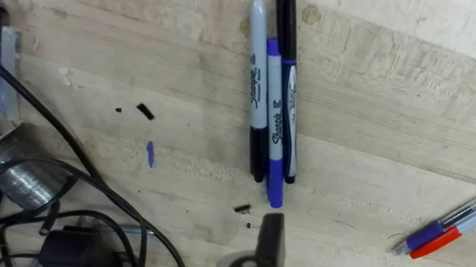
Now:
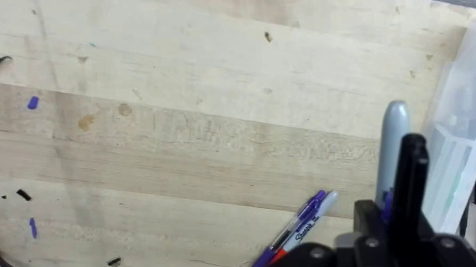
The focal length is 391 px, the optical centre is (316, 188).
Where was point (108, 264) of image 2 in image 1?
[234, 209]
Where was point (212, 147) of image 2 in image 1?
[414, 89]
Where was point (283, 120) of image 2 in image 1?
out of view
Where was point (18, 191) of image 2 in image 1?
[139, 105]
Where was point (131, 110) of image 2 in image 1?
[319, 17]
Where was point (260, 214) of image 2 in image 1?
[439, 183]
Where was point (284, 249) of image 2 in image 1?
[458, 228]
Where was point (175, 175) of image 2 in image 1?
[351, 117]
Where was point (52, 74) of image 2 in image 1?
out of view
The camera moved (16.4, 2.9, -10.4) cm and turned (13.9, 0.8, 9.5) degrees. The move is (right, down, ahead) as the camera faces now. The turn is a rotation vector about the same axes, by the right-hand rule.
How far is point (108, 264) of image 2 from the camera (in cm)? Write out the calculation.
Same point in image 1: (234, 209)
Lens distortion: small
Corrected for the turn = (234, 209) rotated by (-13.9, -0.8, -9.5) degrees = (237, 322)
Shift in x = 237 - 108 = 129 px
Pixels from centre = 237 - 316 = -79 px
Depth = (focal length * move right - pixels from centre * move ahead) / shift = (391 * 16.4 - (-79) * (-10.4)) / 129 = (6412.4 - 821.6) / 129 = 5590.8 / 129 = 43.3 cm
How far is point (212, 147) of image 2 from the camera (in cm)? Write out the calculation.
Same point in image 1: (414, 89)
Lens distortion: small
Corrected for the turn = (414, 89) rotated by (-13.9, -0.8, -9.5) degrees = (396, 172)
Shift in x = 396 - 212 = 184 px
Pixels from centre = 396 - 316 = 80 px
Depth = (focal length * move right - pixels from centre * move ahead) / shift = (391 * 16.4 - 80 * (-10.4)) / 184 = (6412.4 - (-832)) / 184 = 7244.4 / 184 = 39.4 cm
